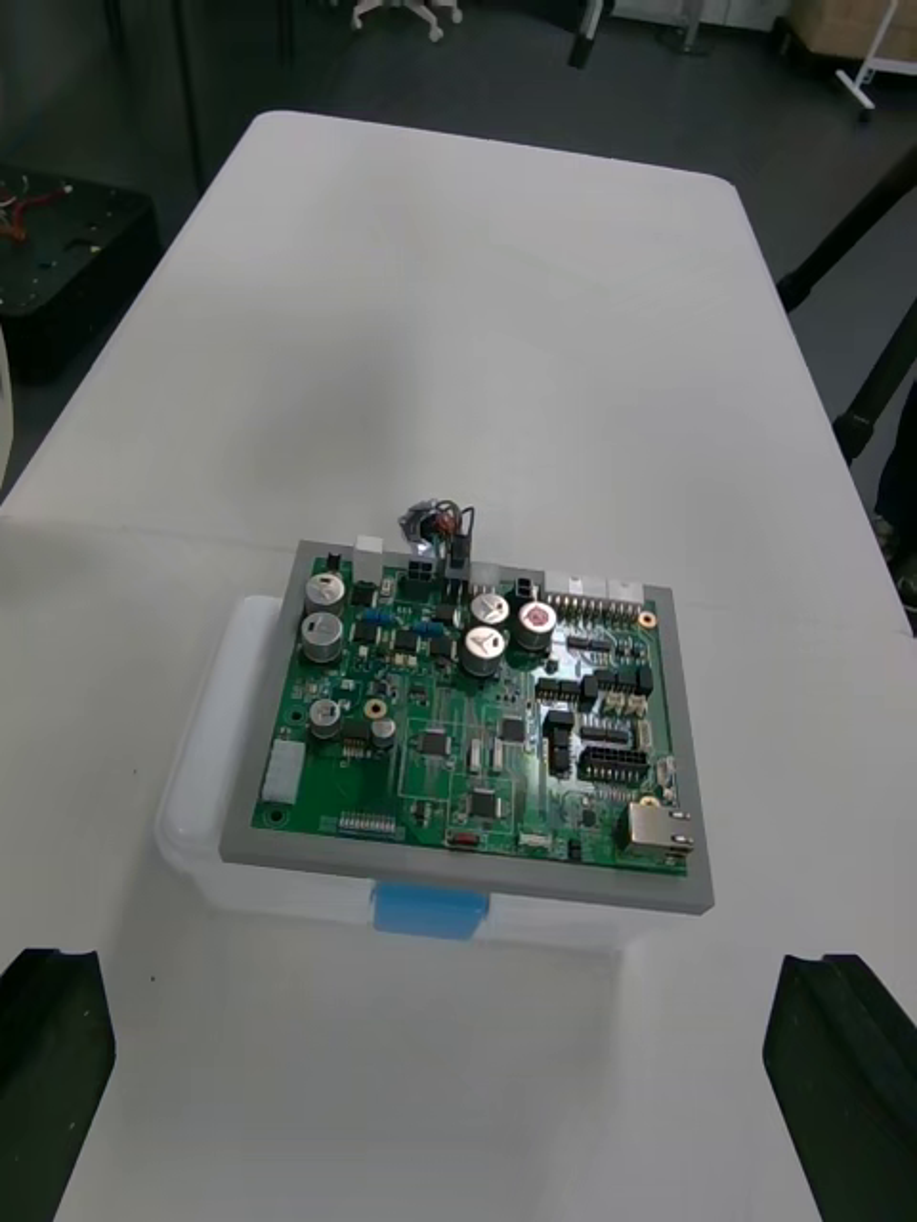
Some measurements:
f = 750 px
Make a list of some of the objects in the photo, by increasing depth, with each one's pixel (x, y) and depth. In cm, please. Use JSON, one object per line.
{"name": "green circuit board", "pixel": [543, 757], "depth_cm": 31.7}
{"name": "black metal box", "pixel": [73, 252], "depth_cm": 182.7}
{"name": "white chair base", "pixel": [362, 8], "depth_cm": 373.0}

